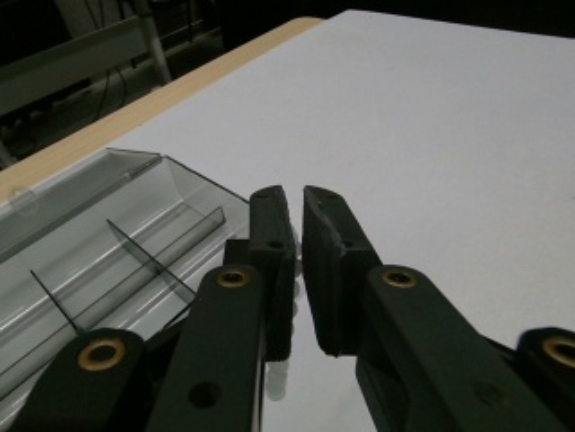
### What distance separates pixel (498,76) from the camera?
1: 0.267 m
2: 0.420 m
2

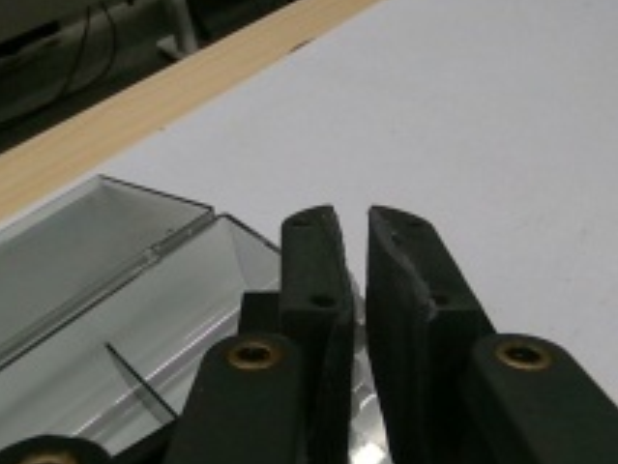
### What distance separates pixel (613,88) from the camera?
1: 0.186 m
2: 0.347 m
2

